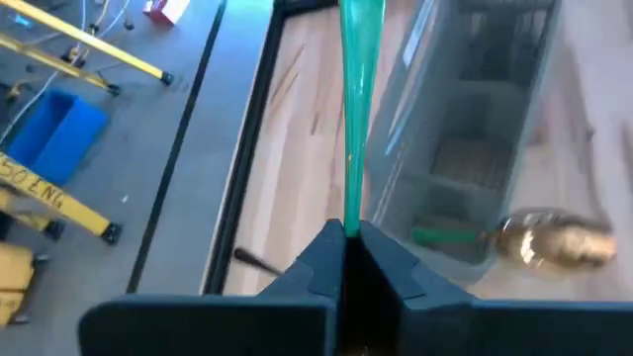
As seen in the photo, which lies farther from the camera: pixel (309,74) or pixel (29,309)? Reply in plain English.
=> pixel (29,309)
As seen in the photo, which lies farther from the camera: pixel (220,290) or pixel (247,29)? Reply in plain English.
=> pixel (247,29)
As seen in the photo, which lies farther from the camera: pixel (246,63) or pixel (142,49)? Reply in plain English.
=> pixel (142,49)
